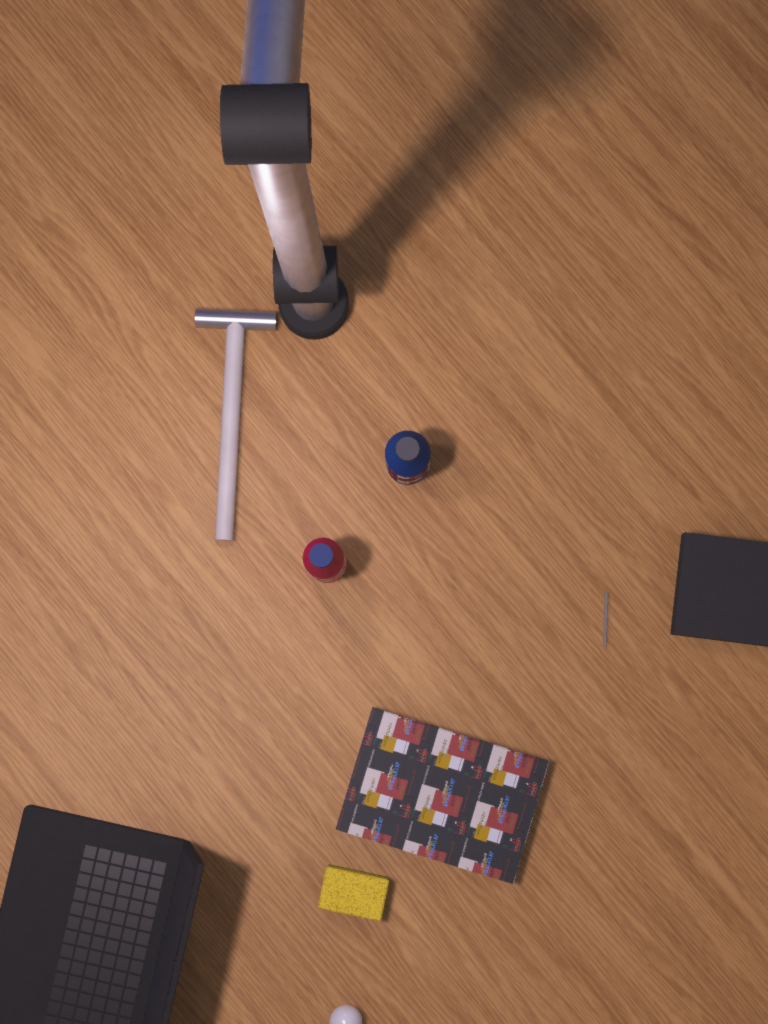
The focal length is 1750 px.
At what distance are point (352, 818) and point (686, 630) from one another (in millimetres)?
508

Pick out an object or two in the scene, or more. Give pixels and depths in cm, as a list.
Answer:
- book (442,795): 231.8 cm

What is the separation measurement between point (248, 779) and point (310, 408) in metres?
0.51

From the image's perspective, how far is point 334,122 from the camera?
7.995 feet

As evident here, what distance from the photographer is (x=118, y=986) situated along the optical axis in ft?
7.62

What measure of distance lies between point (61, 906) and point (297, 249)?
95.3cm

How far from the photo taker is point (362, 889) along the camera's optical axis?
90.83 inches

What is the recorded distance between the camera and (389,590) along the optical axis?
2377 millimetres

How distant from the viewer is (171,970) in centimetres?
214.6

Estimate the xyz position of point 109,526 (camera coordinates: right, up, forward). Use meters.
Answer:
(-0.374, -0.020, 2.391)

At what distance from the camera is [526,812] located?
7.593 ft

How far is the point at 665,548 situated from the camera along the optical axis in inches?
93.53

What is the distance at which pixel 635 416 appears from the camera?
2393 mm

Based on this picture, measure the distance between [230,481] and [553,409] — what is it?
45.1cm

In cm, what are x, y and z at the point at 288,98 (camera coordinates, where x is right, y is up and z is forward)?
(-8.7, 37.6, 159.4)
